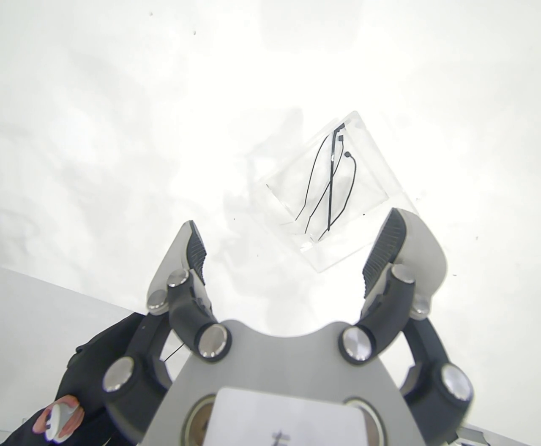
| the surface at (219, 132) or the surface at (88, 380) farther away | surface at (88, 380) |
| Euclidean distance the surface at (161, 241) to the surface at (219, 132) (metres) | 0.141 |
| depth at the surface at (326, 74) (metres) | 0.145 |
